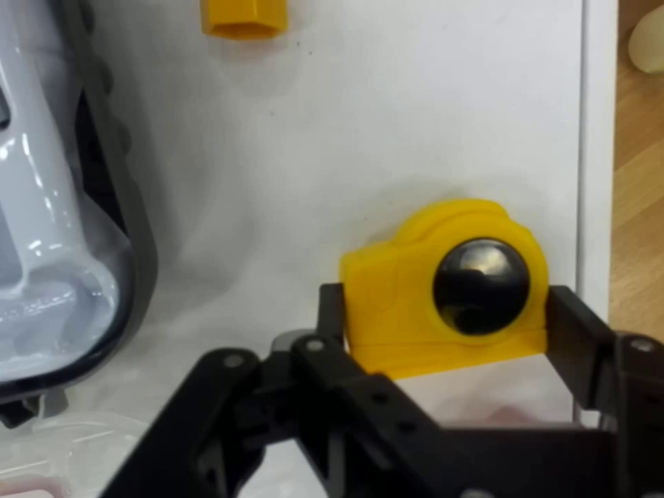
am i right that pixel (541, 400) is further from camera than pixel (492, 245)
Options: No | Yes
Yes

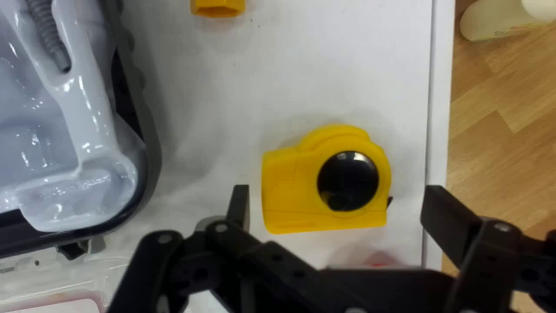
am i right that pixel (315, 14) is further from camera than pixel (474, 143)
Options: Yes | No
No

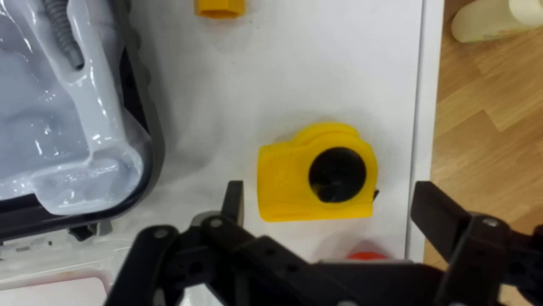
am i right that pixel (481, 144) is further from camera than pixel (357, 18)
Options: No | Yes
Yes

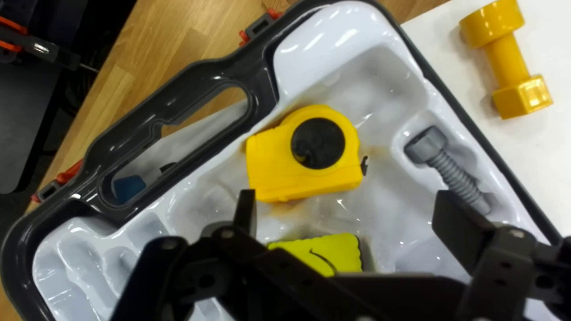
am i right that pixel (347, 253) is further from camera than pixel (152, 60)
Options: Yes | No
No

